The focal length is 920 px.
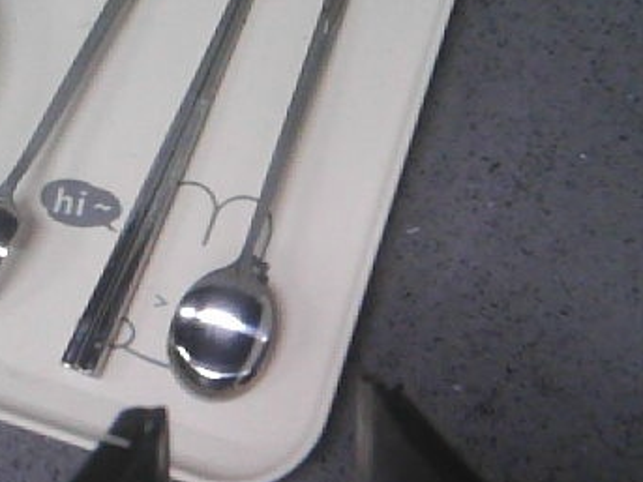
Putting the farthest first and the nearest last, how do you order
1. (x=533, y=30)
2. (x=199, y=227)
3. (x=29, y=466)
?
(x=533, y=30) > (x=199, y=227) > (x=29, y=466)

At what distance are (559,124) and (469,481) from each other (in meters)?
0.288

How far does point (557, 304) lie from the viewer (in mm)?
341

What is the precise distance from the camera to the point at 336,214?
345 mm

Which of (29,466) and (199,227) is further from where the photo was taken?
(199,227)

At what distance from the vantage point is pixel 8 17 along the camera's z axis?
363 millimetres

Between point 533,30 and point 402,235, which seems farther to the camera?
point 533,30

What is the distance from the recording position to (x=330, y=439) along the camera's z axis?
0.323 m

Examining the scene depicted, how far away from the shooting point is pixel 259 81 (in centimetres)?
36.0

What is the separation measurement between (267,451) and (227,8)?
0.173 metres

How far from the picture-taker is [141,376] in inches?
12.81

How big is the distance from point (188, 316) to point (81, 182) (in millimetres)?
68

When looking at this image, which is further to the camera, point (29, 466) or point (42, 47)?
point (42, 47)

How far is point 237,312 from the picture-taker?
1.067 ft

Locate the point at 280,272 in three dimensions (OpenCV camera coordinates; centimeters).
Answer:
(-1.5, 1.2, 33.8)

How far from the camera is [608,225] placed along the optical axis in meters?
0.350

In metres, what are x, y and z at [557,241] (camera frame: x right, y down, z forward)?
(0.086, 0.000, 0.348)

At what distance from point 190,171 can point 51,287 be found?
6.7 cm

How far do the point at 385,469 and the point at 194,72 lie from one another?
28.3 centimetres

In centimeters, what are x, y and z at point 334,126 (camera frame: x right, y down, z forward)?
(0.5, -4.4, 35.5)

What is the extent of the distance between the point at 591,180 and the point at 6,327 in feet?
0.731

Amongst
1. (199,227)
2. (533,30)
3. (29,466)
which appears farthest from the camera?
(533,30)

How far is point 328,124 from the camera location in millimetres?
356
